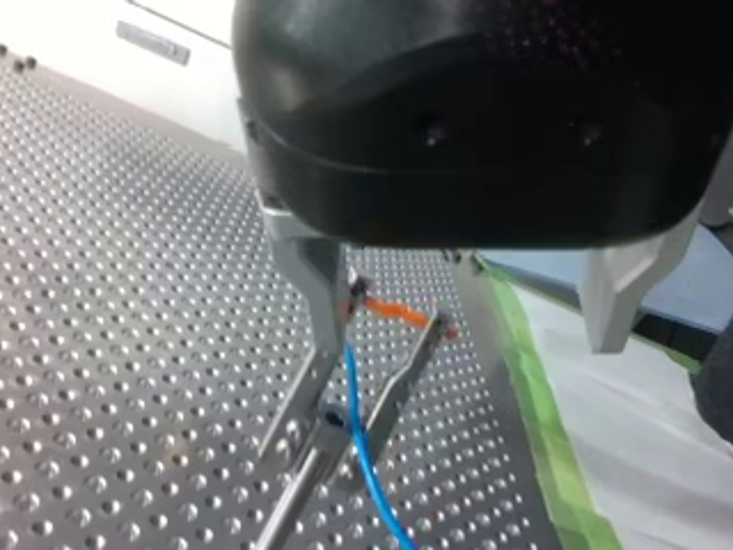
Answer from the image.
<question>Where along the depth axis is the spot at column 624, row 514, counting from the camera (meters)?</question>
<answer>Roughly 0.466 meters</answer>
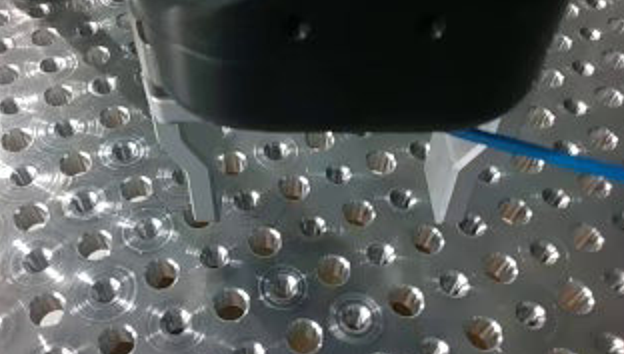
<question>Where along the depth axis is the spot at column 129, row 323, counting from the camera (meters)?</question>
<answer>Roughly 0.148 meters</answer>
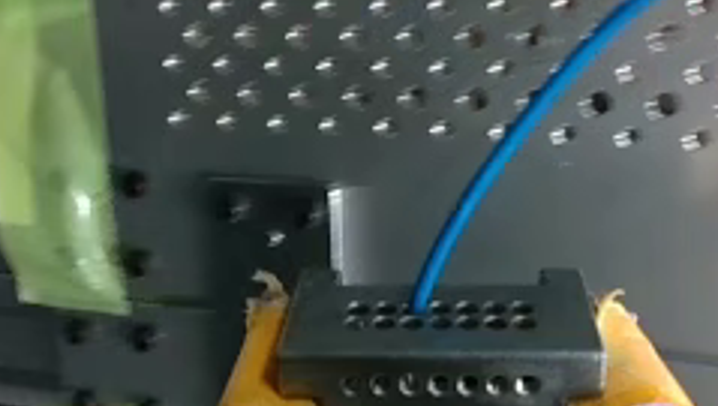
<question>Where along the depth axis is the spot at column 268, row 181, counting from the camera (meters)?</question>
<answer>Roughly 0.321 meters</answer>
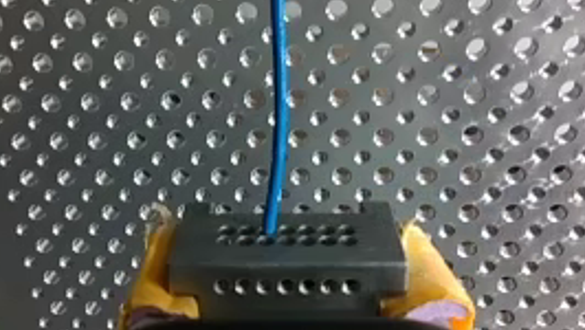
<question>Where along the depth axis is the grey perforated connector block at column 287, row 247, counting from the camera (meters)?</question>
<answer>Roughly 0.118 meters</answer>
